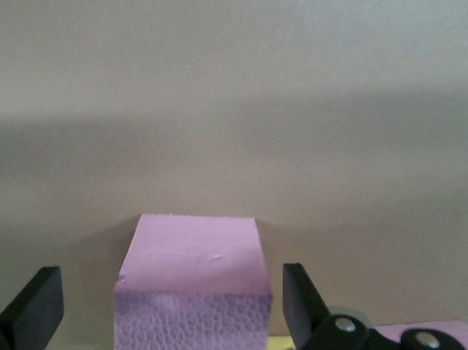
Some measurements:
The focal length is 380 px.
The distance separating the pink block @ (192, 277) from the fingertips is 2.0 cm.
